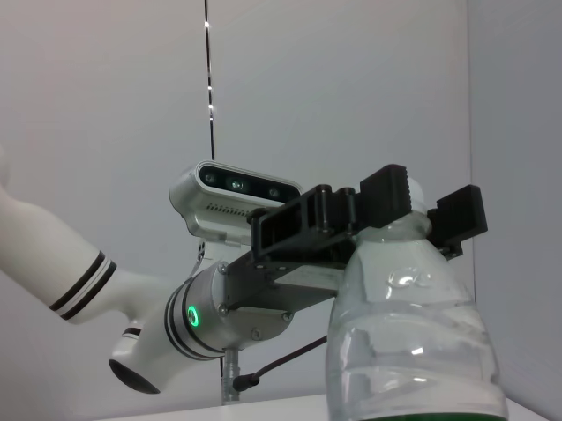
### For the log: distance between the spot at pixel column 28, row 171 and the spot at pixel column 236, row 49? I need it in cm.
32.6 cm

### Is the spot at pixel column 236, row 49 in excess of 40 cm from the lens? Yes or no?
Yes

### Camera distance of the spot at pixel column 28, row 171? I need it in cm.
71.3 cm

### Distance of the spot at pixel column 217, row 382 from the lens? I need it in cm.
76.9 cm

### Where along the depth axis is the spot at pixel column 423, row 17, counting from the camera? I need it in cm.
82.0 cm

### How far away from the viewer does the spot at pixel column 214, row 63 sit? I need it in cm.
76.1 cm

